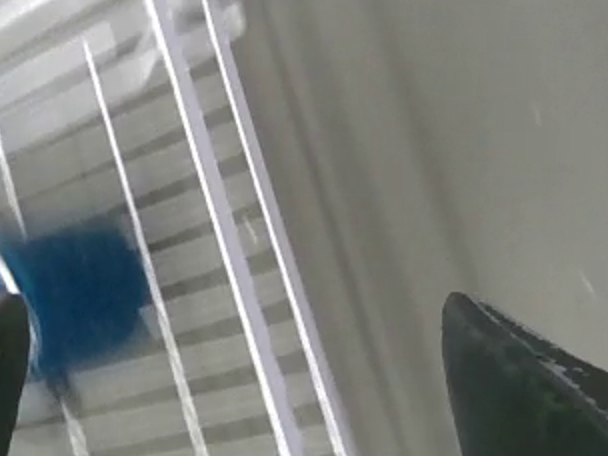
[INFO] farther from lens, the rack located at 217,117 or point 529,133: the rack located at 217,117
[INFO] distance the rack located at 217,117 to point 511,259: 7.3 inches
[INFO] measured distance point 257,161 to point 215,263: 2.6 inches
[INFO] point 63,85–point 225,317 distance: 7.4 inches
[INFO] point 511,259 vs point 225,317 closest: point 511,259
